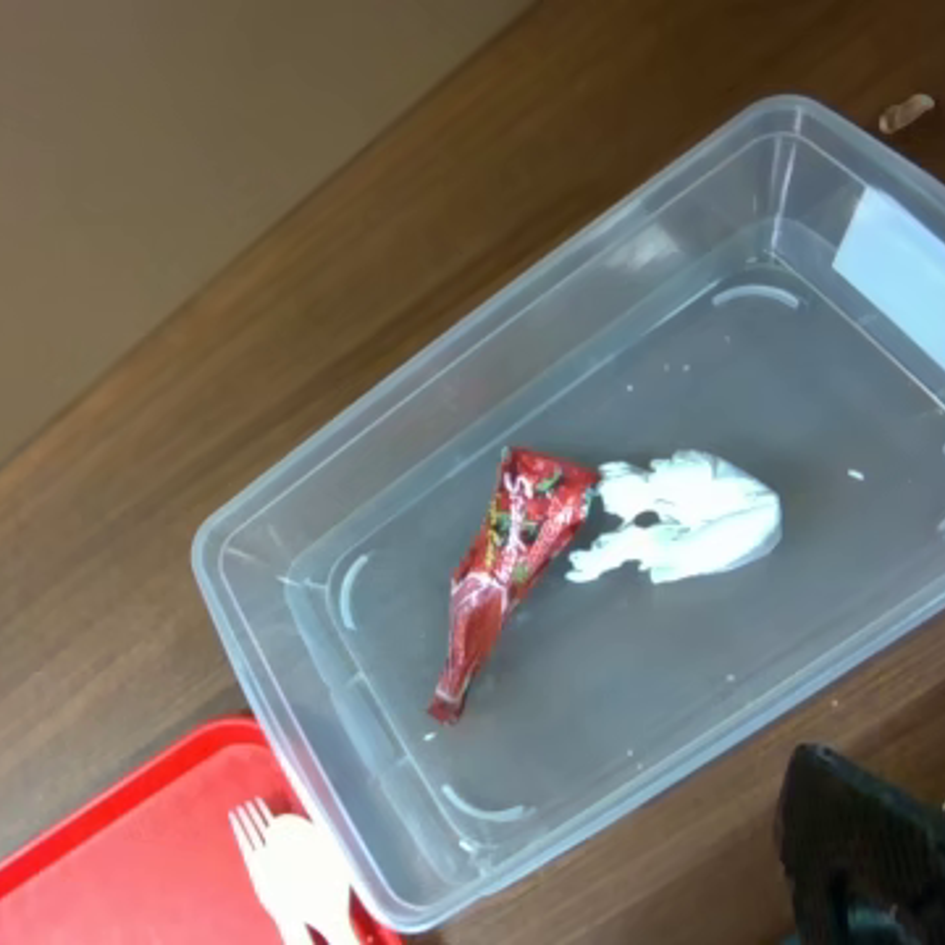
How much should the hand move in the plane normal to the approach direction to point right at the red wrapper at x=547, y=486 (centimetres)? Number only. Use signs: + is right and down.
(8.3, 10.4)
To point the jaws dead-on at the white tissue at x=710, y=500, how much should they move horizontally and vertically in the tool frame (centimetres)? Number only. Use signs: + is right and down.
(14.6, 9.3)
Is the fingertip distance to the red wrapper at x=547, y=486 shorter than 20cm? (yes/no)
no
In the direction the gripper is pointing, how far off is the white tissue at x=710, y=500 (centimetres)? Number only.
25.8
